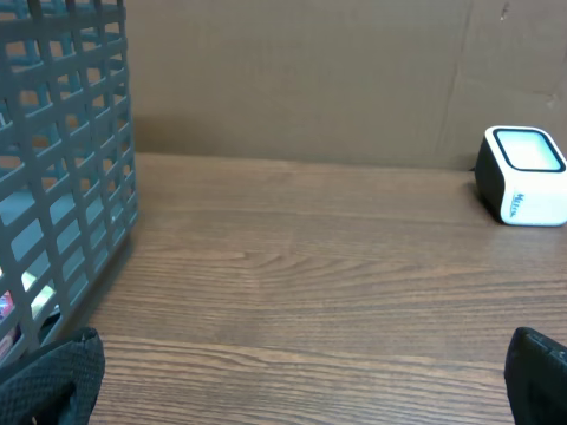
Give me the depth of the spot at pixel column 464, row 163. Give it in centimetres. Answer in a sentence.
That's 59.8 cm.

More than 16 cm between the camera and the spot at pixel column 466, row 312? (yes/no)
yes

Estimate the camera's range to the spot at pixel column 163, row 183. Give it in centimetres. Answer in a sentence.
The depth is 54.8 cm.

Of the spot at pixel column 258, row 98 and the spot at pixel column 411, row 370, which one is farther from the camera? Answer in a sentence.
The spot at pixel column 258, row 98 is more distant.

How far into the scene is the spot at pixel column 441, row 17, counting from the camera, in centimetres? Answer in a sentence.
It's 50.3 cm away.

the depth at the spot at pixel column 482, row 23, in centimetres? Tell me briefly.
Approximately 50.0 cm.

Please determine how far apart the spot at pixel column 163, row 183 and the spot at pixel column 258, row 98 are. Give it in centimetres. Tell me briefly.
Straight line: 19.2 cm.

